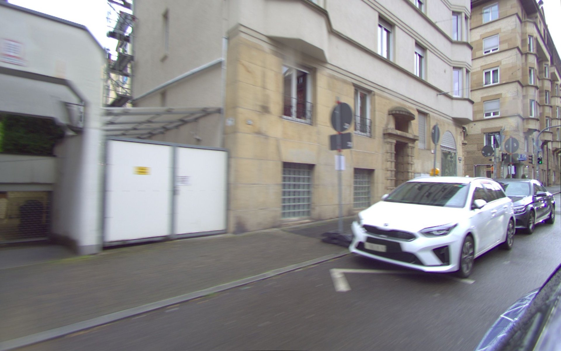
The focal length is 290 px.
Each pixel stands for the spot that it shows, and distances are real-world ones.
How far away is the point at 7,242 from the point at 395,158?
1734cm

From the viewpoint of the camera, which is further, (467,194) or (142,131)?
(142,131)

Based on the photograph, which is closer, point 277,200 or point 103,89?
point 103,89

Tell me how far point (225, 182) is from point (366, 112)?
694 cm

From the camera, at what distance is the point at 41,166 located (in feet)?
37.1

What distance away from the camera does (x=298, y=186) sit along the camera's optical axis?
8753 mm

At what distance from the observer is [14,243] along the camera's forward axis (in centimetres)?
1255

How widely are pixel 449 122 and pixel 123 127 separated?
51.8 feet

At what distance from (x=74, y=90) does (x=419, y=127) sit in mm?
13154

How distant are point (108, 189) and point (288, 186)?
14.8ft

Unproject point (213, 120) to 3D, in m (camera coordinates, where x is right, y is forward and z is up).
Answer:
(-1.80, 8.23, 1.42)

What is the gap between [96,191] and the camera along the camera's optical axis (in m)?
5.78

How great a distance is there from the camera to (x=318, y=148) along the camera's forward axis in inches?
352

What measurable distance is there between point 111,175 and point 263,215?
11.8ft

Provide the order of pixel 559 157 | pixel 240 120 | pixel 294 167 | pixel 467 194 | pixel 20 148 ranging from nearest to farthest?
pixel 467 194, pixel 240 120, pixel 294 167, pixel 20 148, pixel 559 157

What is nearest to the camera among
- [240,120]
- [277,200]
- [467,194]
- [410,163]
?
[467,194]

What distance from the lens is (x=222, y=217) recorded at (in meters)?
7.08

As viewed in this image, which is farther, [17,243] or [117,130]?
[17,243]

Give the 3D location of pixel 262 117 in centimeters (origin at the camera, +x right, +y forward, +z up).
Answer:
(-38, 757, 137)

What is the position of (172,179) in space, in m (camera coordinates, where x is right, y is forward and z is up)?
(-2.26, 6.27, -0.16)

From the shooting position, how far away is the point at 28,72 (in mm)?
4708

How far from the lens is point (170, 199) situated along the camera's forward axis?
6.23 m

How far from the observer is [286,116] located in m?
8.54
